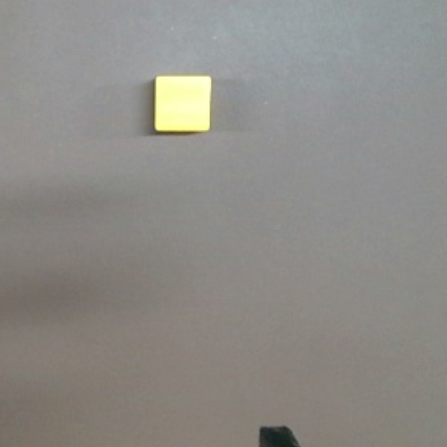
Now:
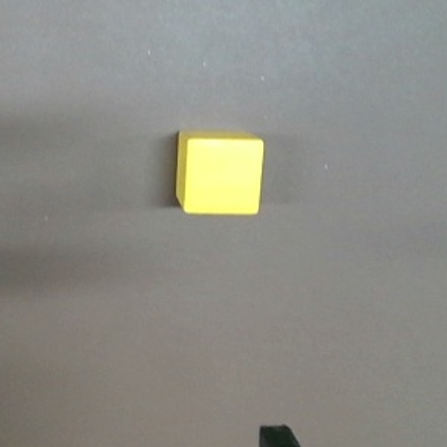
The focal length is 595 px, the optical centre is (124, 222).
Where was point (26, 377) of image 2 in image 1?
[48, 267]
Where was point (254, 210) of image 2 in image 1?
[207, 127]
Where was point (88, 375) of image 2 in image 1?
[93, 266]
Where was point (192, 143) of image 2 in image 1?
[160, 79]
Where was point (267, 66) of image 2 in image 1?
[217, 28]
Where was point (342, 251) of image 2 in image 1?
[281, 167]
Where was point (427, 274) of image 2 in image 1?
[349, 185]
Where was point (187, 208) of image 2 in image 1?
[158, 128]
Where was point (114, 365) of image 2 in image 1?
[112, 257]
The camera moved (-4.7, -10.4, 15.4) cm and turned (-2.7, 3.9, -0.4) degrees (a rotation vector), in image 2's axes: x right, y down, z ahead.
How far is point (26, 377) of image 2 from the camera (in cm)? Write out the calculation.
Match in image 1: (48, 267)
Lens distortion: small
Without the rotation = (48, 267) rotated by (2.7, -3.9, 0.4) degrees = (6, 239)
Disparity in y = 239 - 377 = -138 px
Pixels from centre = 239 - 222 = 17 px
Depth = (focal length × move down - pixels from centre × move ahead) / disparity = (595 × (-10.4) - 17 × 15.4) / (-138) = (-6188 - 261.8) / (-138) = -6449.8 / (-138) = 46.7 cm
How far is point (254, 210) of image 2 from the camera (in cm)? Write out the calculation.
Match in image 1: (207, 127)
Lens distortion: small
Without the rotation = (207, 127) rotated by (2.7, -3.9, 0.4) degrees = (167, 99)
Disparity in y = 99 - 210 = -111 px
Pixels from centre = 99 - 222 = -123 px
Depth = (focal length × move down - pixels from centre × move ahead) / disparity = (595 × (-10.4) - (-123) × 15.4) / (-111) = (-6188 - (-1894.2)) / (-111) = -4293.8 / (-111) = 38.7 cm
